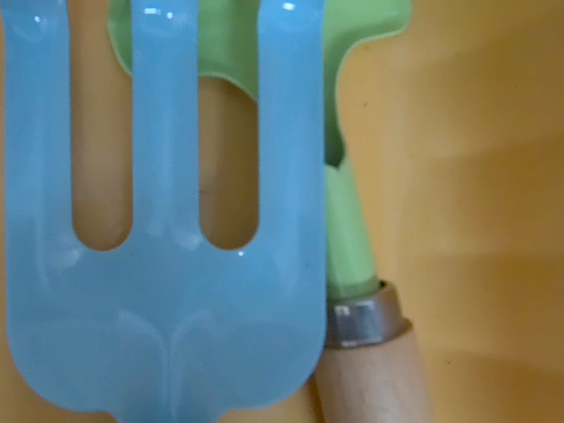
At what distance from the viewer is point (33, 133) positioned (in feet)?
0.25

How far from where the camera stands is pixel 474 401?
4.30 inches

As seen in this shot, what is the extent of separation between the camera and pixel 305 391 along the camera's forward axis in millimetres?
108

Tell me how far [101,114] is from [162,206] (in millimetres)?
26

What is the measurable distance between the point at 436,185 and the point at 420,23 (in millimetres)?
35

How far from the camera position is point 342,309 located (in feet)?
0.30

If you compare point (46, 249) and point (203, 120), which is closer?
point (46, 249)

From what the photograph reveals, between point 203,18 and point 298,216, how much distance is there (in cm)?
4.3

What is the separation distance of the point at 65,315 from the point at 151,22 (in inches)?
2.16

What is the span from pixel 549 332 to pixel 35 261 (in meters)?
0.10

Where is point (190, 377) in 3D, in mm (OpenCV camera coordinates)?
(-18, 30, 81)

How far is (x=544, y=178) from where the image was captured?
98 millimetres

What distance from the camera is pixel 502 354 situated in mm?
105

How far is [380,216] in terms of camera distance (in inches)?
4.53

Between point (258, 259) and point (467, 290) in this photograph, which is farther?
point (467, 290)

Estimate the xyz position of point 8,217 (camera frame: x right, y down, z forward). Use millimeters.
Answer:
(-52, 1, 74)

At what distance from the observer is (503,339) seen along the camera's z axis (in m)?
0.10

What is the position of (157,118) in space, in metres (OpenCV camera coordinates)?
(-0.024, -0.017, 0.082)

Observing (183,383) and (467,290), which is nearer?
(183,383)

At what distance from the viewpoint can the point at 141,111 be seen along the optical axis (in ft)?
0.27

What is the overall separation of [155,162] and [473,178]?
69mm
